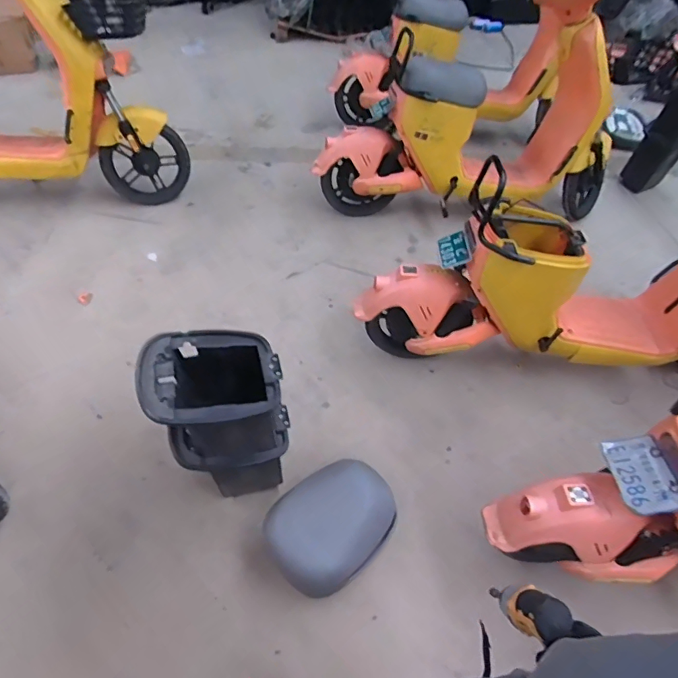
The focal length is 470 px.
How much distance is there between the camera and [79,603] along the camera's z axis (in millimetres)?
1286

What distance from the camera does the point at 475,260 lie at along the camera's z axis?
1.419m

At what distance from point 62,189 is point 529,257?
2.194 metres

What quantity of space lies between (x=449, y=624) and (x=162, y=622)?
782 millimetres

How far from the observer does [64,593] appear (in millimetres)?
1292

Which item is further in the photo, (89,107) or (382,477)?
(89,107)

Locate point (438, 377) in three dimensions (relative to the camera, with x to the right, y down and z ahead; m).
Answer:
(0.374, 0.145, 1.759)

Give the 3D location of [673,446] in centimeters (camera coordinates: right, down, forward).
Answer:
(71.3, 23.0, 100.0)

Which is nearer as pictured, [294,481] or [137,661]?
[137,661]

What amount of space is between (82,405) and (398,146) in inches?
68.27

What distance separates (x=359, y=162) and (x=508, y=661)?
197.7 cm

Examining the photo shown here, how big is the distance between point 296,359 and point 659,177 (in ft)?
6.742

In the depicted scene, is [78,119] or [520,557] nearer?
[520,557]

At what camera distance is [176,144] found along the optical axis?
228.4 cm

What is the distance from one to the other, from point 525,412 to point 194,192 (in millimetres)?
1864

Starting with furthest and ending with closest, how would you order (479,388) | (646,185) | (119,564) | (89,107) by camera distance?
(646,185) > (89,107) > (479,388) > (119,564)

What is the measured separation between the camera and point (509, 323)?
5.006 ft

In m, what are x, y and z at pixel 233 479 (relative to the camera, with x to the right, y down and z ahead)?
(-0.304, 0.404, 1.347)

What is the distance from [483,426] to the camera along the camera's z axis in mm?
1664

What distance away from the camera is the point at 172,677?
121.1 cm

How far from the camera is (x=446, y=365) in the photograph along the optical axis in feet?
5.844

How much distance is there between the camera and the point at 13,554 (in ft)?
4.298

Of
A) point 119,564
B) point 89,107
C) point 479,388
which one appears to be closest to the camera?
point 119,564
